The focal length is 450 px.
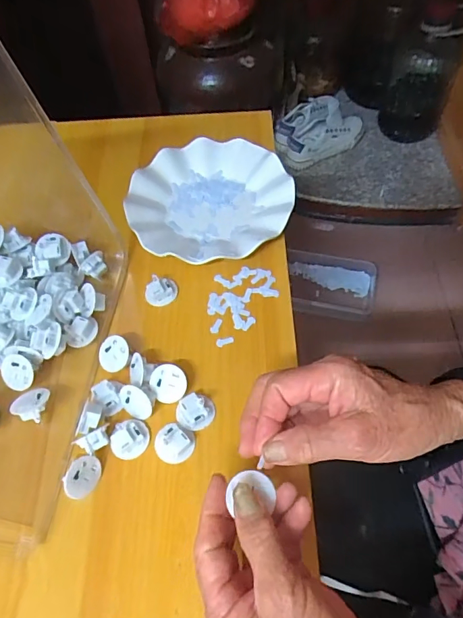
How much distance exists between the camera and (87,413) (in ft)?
1.22

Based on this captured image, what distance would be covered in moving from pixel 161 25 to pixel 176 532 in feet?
3.58

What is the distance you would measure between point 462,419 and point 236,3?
1077 mm

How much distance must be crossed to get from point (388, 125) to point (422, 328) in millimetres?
611

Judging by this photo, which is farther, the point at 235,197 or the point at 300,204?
the point at 300,204

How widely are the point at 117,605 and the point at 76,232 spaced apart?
1.125ft

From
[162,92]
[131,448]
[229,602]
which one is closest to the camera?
[229,602]

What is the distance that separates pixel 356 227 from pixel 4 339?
37.76 inches

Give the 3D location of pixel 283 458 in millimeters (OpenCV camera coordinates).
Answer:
(33, 97, 287)

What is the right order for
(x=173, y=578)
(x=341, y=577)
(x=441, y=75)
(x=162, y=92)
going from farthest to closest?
(x=162, y=92)
(x=441, y=75)
(x=341, y=577)
(x=173, y=578)

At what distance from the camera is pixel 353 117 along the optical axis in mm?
1269

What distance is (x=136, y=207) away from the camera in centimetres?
50.6

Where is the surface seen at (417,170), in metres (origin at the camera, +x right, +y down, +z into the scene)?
(0.486, -0.361, 1.173)

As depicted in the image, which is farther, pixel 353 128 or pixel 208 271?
pixel 353 128

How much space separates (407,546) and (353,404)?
186mm

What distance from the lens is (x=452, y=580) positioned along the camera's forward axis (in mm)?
341

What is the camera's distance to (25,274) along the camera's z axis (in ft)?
1.42

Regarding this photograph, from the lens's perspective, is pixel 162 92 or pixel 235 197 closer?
pixel 235 197

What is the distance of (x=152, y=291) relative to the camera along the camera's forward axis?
0.45 metres

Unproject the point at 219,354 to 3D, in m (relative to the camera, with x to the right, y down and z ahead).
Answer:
(-0.012, 0.043, 0.421)

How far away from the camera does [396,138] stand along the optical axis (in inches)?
48.77

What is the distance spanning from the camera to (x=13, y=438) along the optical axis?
391 mm

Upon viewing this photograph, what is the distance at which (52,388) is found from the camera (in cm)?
40.7
